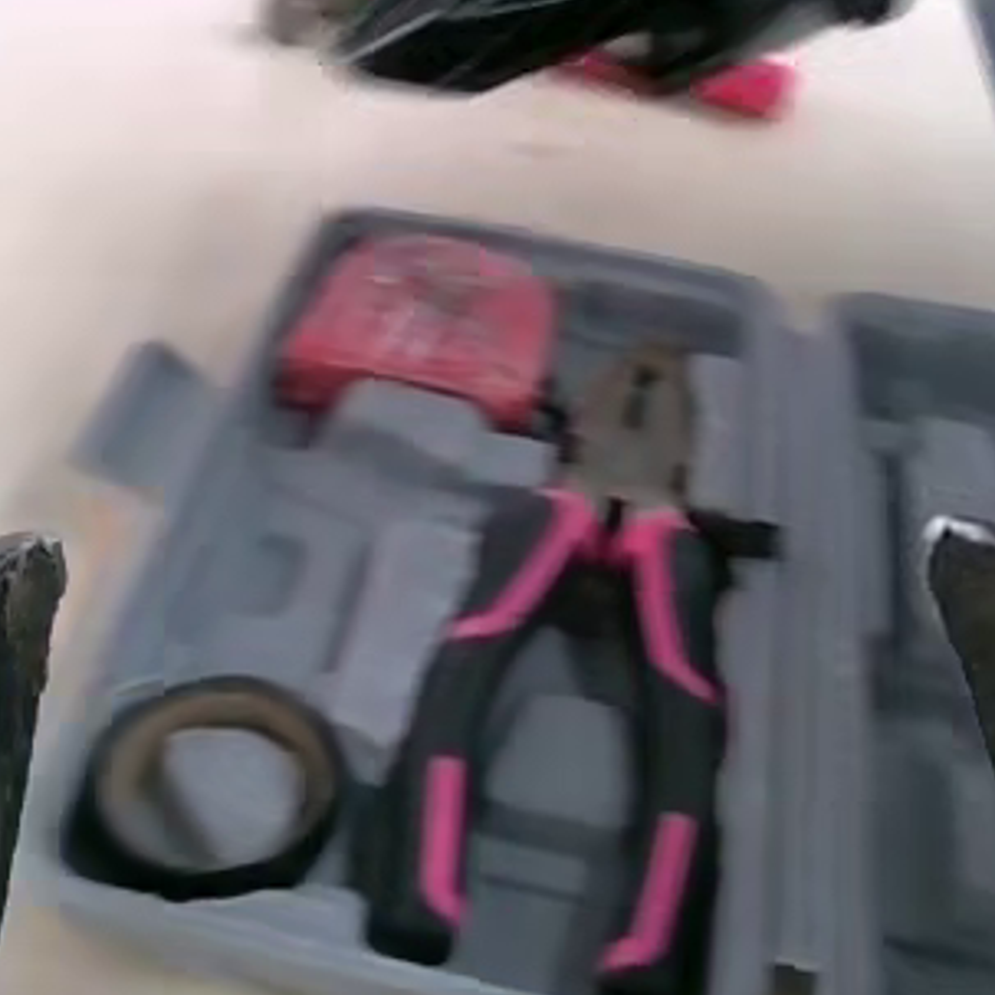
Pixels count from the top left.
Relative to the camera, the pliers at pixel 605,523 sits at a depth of 26 centimeters.
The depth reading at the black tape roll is 23 centimeters.
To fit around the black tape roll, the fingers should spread 4 centimeters.
